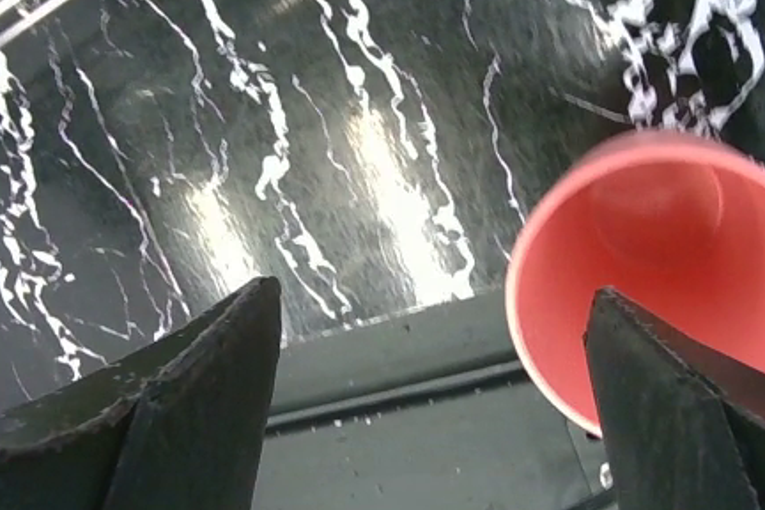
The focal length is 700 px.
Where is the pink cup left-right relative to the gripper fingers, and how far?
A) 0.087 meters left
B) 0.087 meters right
B)
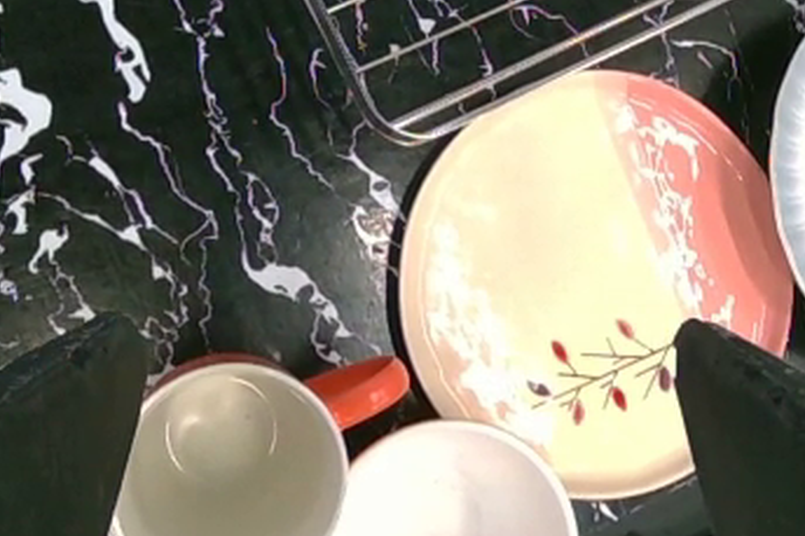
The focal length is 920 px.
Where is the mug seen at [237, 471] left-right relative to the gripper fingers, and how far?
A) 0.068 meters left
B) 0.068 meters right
A)
